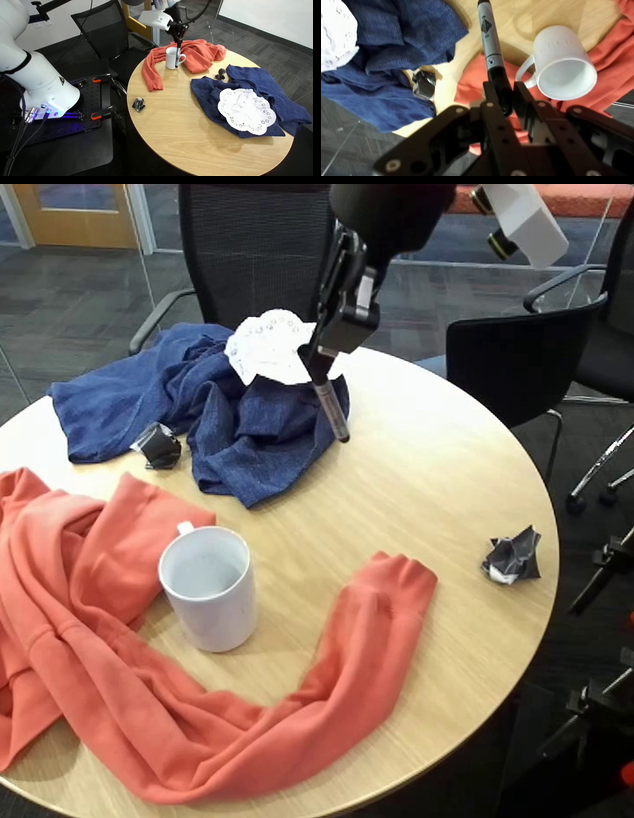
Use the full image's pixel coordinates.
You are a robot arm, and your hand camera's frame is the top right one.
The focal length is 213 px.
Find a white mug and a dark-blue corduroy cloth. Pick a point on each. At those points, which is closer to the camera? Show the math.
White mug: at (557, 45), depth ≈ 35.0 cm
Dark-blue corduroy cloth: at (378, 28), depth ≈ 43.8 cm
Compare the depths: 35.0 < 43.8
Closer to the camera: white mug
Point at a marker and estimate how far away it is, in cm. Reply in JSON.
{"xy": [491, 31], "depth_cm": 21.5}
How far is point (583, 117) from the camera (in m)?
0.11
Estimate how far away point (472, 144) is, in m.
0.12
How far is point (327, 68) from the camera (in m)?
0.45
